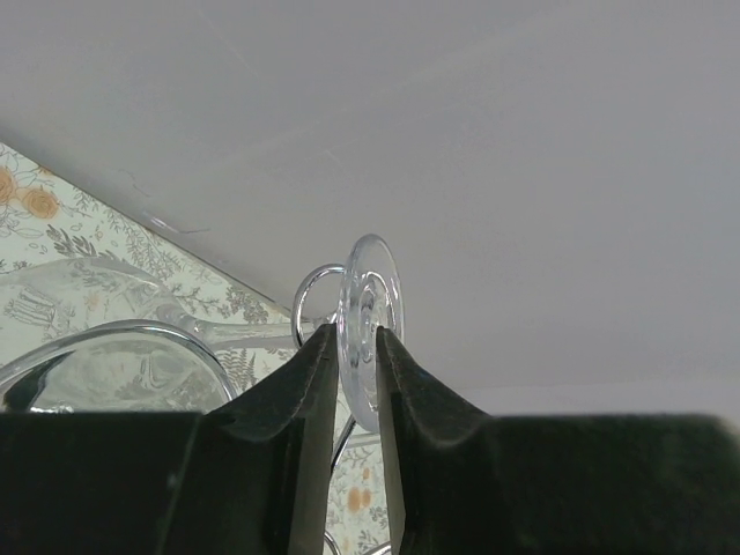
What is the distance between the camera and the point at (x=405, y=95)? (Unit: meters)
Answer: About 0.338 meters.
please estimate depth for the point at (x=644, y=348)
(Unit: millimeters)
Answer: About 737 millimeters.
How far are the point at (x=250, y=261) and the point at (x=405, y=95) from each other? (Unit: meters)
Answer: About 0.323 meters.
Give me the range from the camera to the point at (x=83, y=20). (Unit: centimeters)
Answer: About 29.8 centimeters.
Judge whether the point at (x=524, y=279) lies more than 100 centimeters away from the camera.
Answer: No.
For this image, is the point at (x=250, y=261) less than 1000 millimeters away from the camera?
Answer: Yes.
